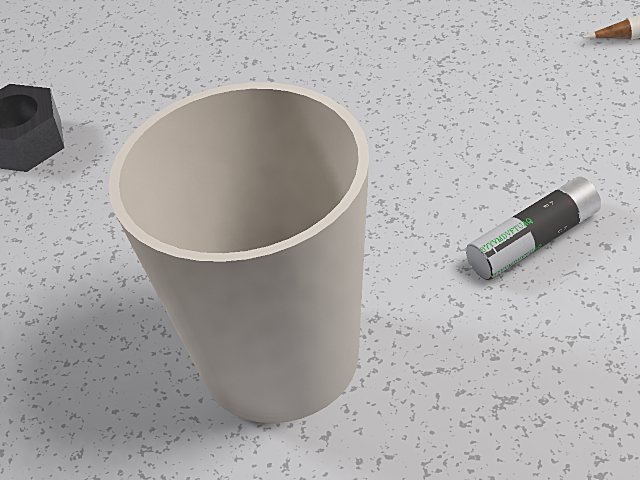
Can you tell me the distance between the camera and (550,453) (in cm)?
38.7

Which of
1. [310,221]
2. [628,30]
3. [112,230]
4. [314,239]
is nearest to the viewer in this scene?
[314,239]

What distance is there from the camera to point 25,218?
488 millimetres

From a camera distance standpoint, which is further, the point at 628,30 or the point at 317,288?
the point at 628,30

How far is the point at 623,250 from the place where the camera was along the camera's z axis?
0.441 meters

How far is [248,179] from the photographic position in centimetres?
40.7

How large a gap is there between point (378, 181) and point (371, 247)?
34mm

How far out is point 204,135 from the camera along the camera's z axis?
0.394 meters

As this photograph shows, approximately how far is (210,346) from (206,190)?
0.179 ft

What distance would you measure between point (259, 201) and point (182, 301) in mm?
63

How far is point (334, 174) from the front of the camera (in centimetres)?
39.1

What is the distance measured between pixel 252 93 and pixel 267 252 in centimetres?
7.0

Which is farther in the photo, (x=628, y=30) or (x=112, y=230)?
(x=628, y=30)

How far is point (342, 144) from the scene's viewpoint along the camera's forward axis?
1.241ft

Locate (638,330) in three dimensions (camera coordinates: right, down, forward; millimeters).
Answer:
(103, 29, 416)

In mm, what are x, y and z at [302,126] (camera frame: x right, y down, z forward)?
(-5, -34, 389)

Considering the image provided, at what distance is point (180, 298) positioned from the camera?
36.0cm
